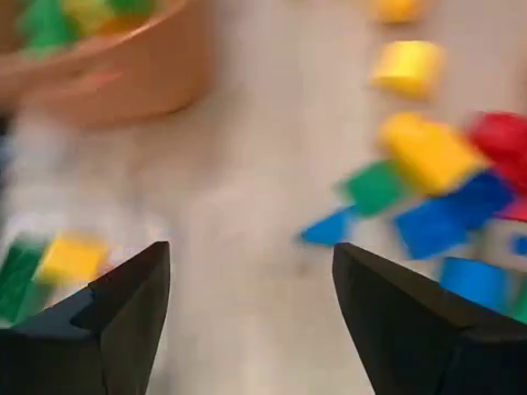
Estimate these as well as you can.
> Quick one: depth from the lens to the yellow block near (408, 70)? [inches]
9.6 inches
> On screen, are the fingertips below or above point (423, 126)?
below
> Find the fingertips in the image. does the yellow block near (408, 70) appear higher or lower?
higher
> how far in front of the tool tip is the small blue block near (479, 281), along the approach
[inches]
3.5 inches
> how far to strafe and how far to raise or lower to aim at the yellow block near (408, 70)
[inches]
4.7 inches to the right; 2.2 inches up
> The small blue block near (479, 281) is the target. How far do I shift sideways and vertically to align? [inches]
5.7 inches to the right; 2.5 inches down
